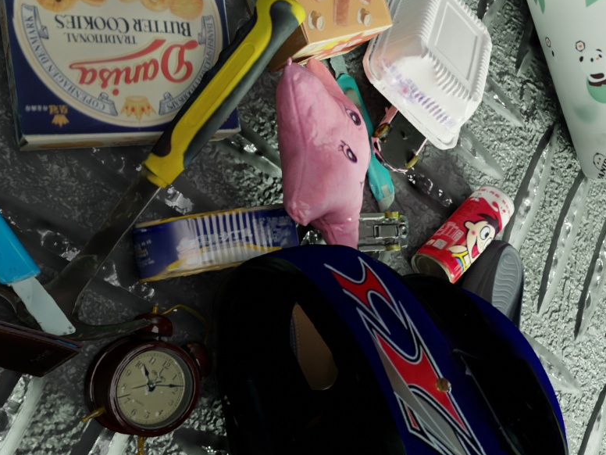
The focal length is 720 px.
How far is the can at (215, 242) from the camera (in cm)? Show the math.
Edges: (134, 254), (296, 225)
Physical span ~ 14.3 cm
Apparent span = sqrt((296 - 134)**2 + (254 - 225)**2) = 165 px
Distance from the camera = focal length * physical span / apparent span = 720 * 14.3 / 165 = 62.4 cm
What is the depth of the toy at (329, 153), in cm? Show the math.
Edges: (315, 59), (331, 244)
Physical span ~ 16.5 cm
Apparent span = sqrt((331 - 315)**2 + (244 - 59)**2) = 186 px
Distance from the camera = focal length * physical span / apparent span = 720 * 16.5 / 186 = 63.9 cm
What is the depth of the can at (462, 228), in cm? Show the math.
Edges: (505, 193), (428, 275)
Physical span ~ 12.6 cm
Apparent span = sqrt((505 - 428)**2 + (275 - 193)**2) = 112 px
Distance from the camera = focal length * physical span / apparent span = 720 * 12.6 / 112 = 81.0 cm
